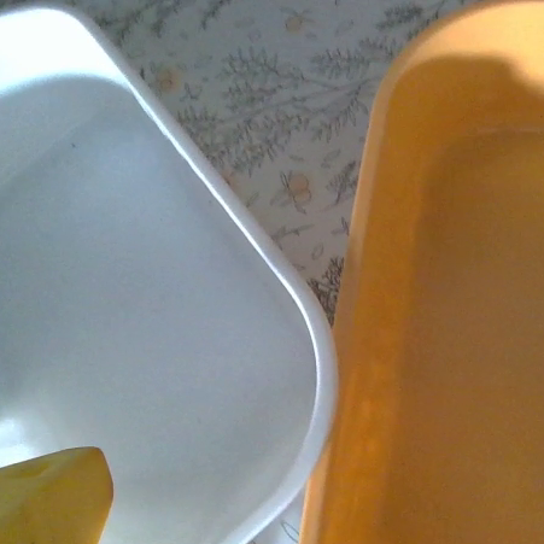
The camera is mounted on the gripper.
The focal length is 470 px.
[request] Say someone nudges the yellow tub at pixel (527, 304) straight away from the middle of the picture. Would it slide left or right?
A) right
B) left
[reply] A
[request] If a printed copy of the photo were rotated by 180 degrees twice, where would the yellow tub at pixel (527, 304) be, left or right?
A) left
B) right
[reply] B
